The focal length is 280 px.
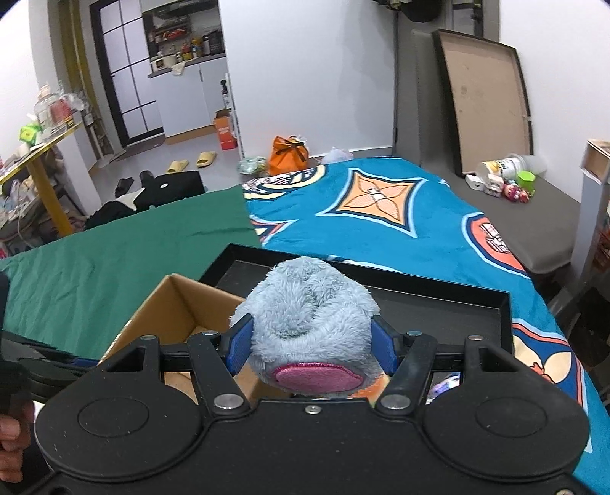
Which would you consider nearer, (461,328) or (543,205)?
(461,328)

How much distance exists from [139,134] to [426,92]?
10.532ft

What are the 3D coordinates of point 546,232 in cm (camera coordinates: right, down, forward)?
(50.2, -4.0, 45.8)

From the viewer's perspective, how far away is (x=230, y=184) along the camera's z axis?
5.175 feet

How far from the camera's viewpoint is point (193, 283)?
0.274 m

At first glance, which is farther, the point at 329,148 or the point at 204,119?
the point at 204,119

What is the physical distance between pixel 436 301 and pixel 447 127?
21.03 inches

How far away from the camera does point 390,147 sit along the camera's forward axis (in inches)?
66.03

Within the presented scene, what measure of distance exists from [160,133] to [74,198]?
5.578 ft

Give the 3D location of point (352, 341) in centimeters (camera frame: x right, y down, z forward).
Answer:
(1.7, 3.8, 11.5)

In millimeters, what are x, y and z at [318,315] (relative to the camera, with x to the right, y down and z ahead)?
(2, 29, 124)

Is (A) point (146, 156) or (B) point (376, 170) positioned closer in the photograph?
(B) point (376, 170)

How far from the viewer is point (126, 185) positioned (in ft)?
5.693

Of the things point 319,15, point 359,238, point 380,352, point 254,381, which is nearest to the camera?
point 380,352

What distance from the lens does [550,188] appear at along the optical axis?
0.599 m

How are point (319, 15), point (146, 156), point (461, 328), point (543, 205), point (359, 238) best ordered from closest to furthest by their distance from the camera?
point (461, 328)
point (359, 238)
point (543, 205)
point (319, 15)
point (146, 156)

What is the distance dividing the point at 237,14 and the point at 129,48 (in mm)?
2098

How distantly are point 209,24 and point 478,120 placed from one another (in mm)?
2808

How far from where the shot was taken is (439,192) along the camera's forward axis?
0.529 meters

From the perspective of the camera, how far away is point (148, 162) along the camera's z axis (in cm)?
216.8

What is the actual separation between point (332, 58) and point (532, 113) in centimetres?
104.2

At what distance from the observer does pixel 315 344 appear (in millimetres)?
116

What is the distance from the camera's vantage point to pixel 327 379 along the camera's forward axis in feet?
0.383
